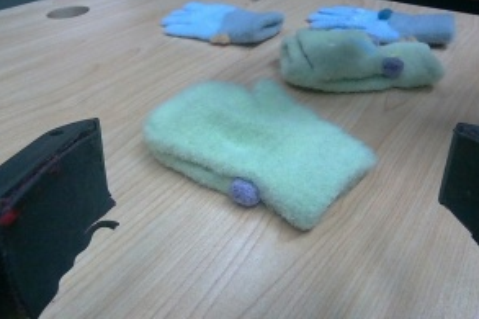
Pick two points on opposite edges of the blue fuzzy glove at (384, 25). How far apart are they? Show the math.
Actual size ≈ 13.4 cm
Endpoints: (308, 20), (453, 30)
Size in the image = sqrt((453 - 308)^2 + (30 - 20)^2) = 145 px
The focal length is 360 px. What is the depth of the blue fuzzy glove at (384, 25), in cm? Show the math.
Depth = focal length * actual size / size in the image = 360 * 13.4 / 145 = 33.3 cm
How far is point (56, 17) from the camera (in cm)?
42.2
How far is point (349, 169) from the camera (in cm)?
16.6
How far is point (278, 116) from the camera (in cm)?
20.1
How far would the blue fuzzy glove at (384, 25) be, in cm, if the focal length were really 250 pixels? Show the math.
Depth = focal length * actual size / size in the image = 250 * 13.4 / 145 = 23.1 cm
